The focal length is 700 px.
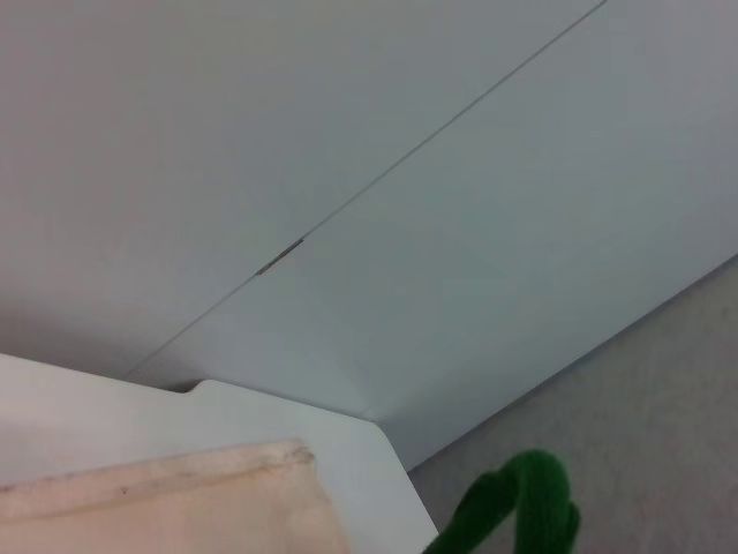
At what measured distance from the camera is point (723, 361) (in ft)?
3.539

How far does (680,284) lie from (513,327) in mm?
366

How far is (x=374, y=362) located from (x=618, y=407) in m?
0.549

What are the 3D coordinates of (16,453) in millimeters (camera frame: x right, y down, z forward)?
(-187, 94, 385)

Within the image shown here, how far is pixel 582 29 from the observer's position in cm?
47.6

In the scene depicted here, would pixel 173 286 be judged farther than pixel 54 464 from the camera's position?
Yes

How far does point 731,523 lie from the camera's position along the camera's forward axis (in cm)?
100.7

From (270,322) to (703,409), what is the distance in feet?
2.559

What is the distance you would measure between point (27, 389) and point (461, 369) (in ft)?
1.982

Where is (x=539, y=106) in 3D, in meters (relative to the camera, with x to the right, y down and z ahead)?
(0.132, -0.128, 0.523)

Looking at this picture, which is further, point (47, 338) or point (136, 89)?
point (47, 338)

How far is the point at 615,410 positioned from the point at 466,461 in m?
0.263

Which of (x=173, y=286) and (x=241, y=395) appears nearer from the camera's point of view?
(x=173, y=286)

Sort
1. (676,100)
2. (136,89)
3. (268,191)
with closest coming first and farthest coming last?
(136,89) → (268,191) → (676,100)

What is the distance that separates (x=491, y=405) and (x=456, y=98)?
0.755 metres

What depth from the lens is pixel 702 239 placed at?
0.961 m

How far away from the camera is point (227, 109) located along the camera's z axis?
0.387m

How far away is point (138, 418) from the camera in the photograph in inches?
19.59

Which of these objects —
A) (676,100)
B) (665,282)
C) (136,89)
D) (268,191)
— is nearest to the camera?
(136,89)

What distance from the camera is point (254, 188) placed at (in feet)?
1.472

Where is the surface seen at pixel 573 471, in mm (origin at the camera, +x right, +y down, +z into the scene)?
(341, 308, 1137)

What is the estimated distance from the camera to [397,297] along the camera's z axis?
66.5 centimetres

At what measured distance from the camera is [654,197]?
764mm
